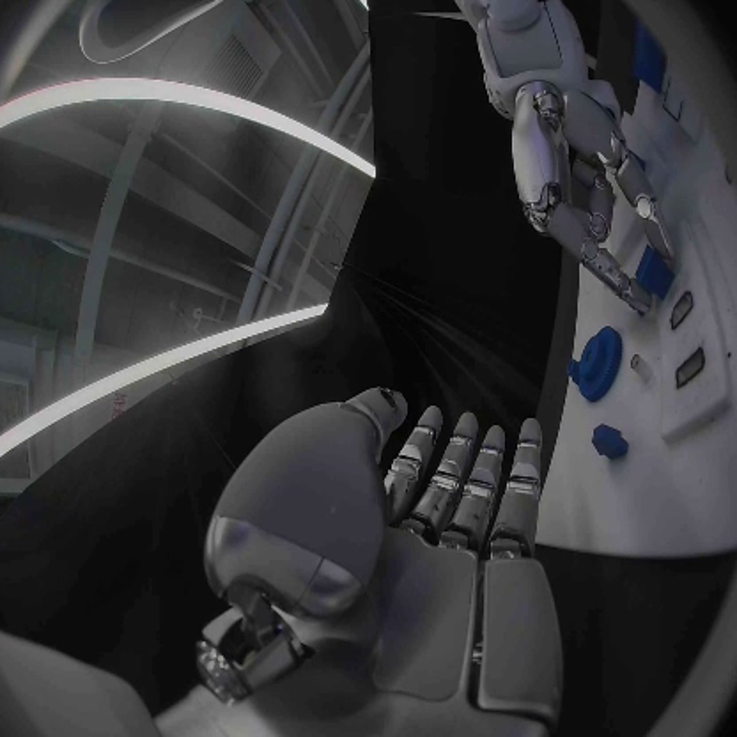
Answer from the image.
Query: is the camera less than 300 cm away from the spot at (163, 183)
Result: Yes
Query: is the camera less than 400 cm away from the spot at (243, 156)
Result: Yes
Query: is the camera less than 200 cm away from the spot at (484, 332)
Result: Yes
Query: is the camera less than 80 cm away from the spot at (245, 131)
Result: No
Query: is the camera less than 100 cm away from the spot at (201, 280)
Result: No
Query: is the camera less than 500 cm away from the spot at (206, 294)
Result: Yes
